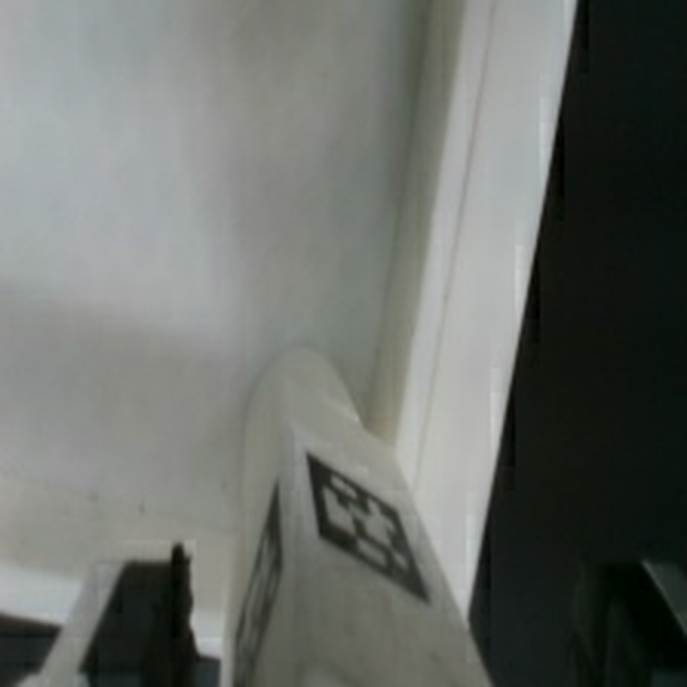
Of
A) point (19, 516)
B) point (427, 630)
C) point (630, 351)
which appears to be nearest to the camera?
point (427, 630)

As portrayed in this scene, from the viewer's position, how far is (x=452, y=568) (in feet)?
0.419

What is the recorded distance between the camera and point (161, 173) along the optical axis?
126 millimetres

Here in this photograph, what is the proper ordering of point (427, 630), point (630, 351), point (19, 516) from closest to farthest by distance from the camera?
point (427, 630)
point (19, 516)
point (630, 351)

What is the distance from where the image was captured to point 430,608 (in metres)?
0.077

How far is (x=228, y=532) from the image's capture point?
0.465 feet

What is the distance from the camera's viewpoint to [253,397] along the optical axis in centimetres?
13.8

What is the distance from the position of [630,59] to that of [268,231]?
114mm

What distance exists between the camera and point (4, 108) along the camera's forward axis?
0.117m

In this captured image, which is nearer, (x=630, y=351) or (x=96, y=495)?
(x=96, y=495)

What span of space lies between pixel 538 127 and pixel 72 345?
0.397 ft

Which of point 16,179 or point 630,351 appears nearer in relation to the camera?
point 16,179

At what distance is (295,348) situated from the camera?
139 millimetres

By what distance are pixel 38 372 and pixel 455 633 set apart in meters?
0.111

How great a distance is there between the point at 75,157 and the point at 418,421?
0.307ft

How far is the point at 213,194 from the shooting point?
129 millimetres

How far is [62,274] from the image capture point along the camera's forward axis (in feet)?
0.408

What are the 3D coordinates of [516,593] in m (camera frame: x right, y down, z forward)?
(0.058, 0.049, 0.166)

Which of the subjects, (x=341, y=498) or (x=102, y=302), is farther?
(x=102, y=302)

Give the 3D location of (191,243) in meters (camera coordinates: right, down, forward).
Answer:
(-0.042, -0.014, 0.130)

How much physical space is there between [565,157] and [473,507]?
2.73 inches

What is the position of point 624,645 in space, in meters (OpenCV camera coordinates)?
(0.041, 0.026, 0.072)
